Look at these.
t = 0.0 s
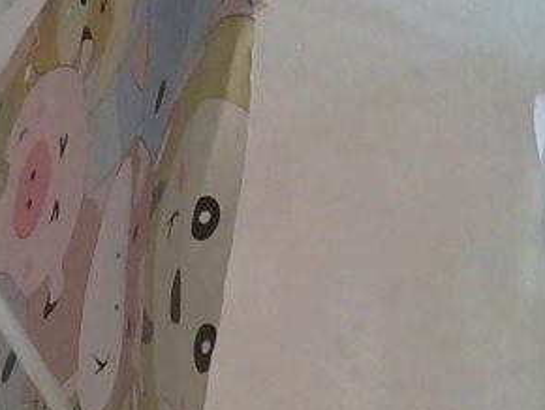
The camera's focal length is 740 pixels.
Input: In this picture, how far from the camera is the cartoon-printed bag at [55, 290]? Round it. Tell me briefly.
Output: The cartoon-printed bag at [55, 290] sits 14 centimetres from the camera.
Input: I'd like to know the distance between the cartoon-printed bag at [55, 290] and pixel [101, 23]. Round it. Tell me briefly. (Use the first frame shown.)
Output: The 3D distance between the cartoon-printed bag at [55, 290] and pixel [101, 23] comes to 5 centimetres.
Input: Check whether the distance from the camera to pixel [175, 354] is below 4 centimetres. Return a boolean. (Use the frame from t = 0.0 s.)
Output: False
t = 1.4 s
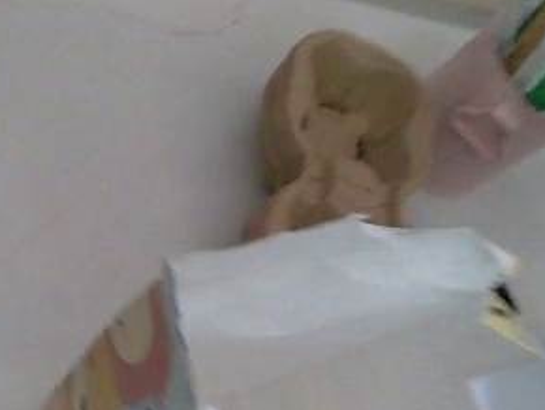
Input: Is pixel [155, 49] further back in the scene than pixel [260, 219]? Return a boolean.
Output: True
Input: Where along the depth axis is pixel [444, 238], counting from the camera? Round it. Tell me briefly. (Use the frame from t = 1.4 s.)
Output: The distance from the camera to pixel [444, 238] is 22 centimetres.
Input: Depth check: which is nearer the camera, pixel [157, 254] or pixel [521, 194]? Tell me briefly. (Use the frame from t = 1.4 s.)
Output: Of pixel [157, 254] and pixel [521, 194], the one in front from the camera's view is pixel [157, 254].
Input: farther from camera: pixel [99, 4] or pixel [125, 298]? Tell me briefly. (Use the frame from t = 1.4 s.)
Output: For pixel [99, 4] versus pixel [125, 298], the deeper object is pixel [99, 4].
